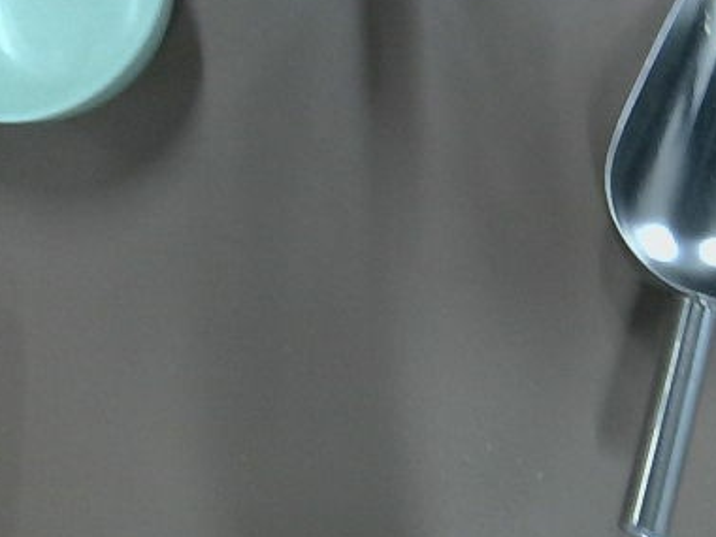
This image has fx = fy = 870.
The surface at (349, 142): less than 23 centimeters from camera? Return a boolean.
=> false
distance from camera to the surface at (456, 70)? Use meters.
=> 0.396 meters
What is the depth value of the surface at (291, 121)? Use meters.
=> 0.405 meters
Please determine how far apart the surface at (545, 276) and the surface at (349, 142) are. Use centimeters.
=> 10.8 centimeters
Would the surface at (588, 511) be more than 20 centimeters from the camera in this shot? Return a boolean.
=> true
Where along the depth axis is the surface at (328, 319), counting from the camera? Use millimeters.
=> 401 millimeters
